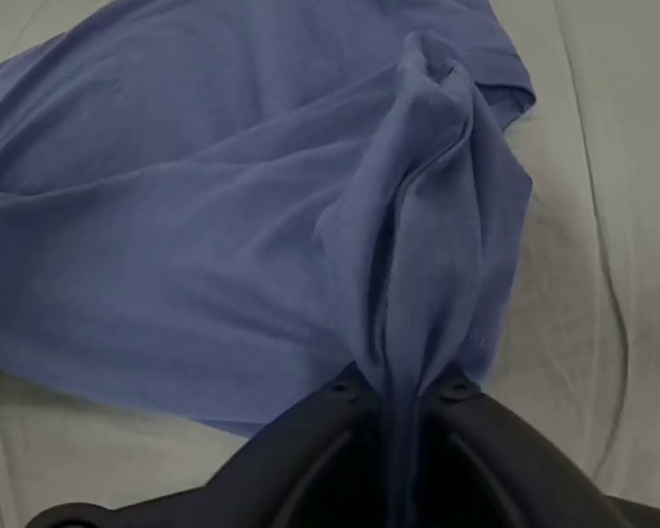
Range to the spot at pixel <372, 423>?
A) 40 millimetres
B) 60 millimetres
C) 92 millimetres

C)

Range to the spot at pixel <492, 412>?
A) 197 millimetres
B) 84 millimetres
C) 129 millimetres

B)

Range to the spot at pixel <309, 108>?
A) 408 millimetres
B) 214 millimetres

B)

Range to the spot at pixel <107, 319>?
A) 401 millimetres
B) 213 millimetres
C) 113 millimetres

B)

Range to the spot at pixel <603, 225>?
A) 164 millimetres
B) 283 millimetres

A)

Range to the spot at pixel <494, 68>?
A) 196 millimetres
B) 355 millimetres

A)

